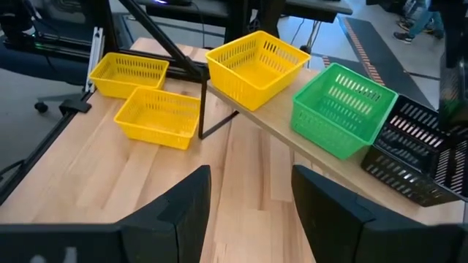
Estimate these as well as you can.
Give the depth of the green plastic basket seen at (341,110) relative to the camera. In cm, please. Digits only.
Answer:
41.3
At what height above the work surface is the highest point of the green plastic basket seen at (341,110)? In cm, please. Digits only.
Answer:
20.5
